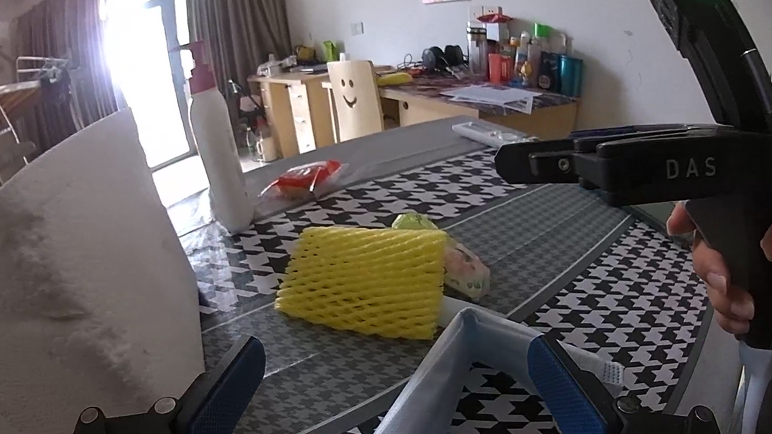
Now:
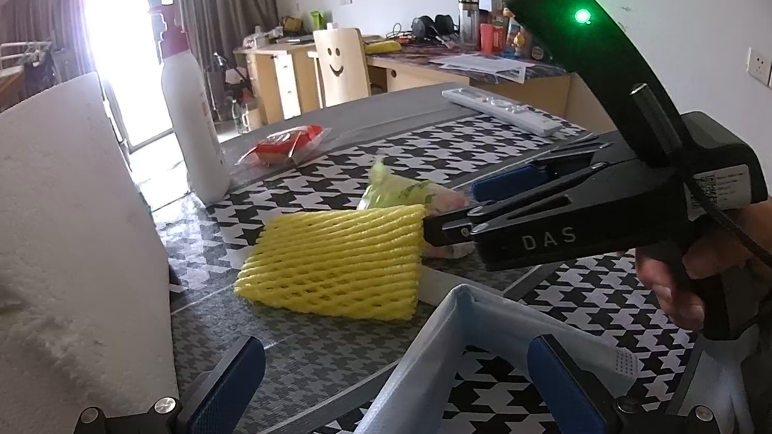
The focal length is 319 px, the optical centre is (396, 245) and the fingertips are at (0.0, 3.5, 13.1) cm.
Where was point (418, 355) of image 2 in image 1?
[430, 365]
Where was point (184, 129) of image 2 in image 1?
[211, 162]
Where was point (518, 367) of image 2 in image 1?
[519, 380]
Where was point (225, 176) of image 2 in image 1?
[249, 207]
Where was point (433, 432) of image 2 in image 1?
out of view
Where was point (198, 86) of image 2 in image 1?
[225, 122]
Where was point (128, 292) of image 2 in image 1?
[169, 309]
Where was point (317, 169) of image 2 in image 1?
[336, 203]
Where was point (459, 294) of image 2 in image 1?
[465, 316]
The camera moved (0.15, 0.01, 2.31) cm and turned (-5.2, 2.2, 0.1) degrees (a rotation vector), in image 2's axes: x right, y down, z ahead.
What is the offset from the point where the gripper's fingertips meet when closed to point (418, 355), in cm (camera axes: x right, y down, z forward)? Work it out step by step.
Match in image 1: (430, 365)
Lens distortion: too large to triangulate
Depth: about 10.9 cm
Right of the camera = (x - centre x) * depth / focal length = (418 - 396) * 10.9 / 319 = 0.8 cm
Down from the camera = (y - centre y) * depth / focal length = (355 - 245) * 10.9 / 319 = 3.8 cm
Offset = (right, down, depth) - fingertips = (0.8, 3.8, 10.9) - (0.0, 3.5, 13.1) = (0.8, 0.3, -2.2) cm
If I closed now, would that point be between the fingertips? yes
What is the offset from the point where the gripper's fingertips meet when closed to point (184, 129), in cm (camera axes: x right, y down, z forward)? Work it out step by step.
Match in image 1: (211, 162)
Lens distortion: too large to triangulate
Depth: about 21.3 cm
Right of the camera: about -17.9 cm
Down from the camera: about -9.8 cm
Offset = (right, down, depth) - fingertips = (-17.9, -9.8, 21.3) - (0.0, 3.5, 13.1) = (-17.9, -13.3, 8.2) cm
If I closed now, would that point be between the fingertips? no
